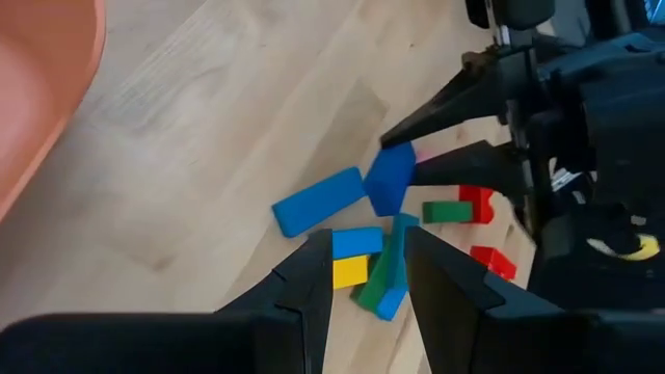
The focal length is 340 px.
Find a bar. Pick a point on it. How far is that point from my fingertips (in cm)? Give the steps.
Where the fingertips would meet: at (366, 248), depth: about 11.0 cm
Bar: at (390, 178), depth: about 20.9 cm
Forward = object depth - fingertip depth = 20.9 - 11.0 = 9.9 cm
Right of the fingertips: about 2.4 cm
Down from the fingertips: about -2.6 cm
Straight-line distance = sqrt(forward^2 + right^2 + down^2) = sqrt(9.9^2 + 2.4^2 + (-2.6)^2) = 10.5 cm
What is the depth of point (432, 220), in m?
0.378
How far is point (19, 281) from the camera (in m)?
0.181
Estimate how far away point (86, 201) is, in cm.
20.1
